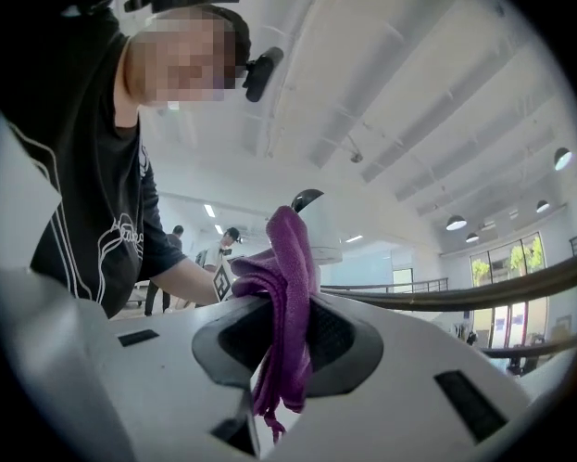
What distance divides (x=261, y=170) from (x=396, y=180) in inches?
146.61

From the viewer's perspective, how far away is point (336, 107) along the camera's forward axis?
1822 mm

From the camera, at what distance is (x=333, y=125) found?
7.097ft

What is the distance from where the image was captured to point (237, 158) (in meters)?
2.719

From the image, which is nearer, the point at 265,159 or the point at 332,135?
the point at 332,135

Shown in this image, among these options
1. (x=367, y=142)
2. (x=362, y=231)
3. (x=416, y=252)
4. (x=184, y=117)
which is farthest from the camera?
(x=416, y=252)

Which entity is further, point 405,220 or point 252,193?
point 405,220

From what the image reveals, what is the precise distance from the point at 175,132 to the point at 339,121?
3.270 metres

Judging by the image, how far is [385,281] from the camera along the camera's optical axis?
489.5 cm

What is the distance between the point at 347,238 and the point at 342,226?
288.7 cm

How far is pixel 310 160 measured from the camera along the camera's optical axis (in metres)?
3.031

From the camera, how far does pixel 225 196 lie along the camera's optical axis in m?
2.555

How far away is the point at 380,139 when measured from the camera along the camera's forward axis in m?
2.326

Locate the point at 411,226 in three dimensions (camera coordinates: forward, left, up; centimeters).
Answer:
(407.6, -448.3, 11.2)

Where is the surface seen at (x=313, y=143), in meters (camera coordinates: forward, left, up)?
(2.593, -0.521, 1.836)

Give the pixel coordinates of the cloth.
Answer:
(292, 268)

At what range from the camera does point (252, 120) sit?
2041 millimetres

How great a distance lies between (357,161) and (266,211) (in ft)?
6.232
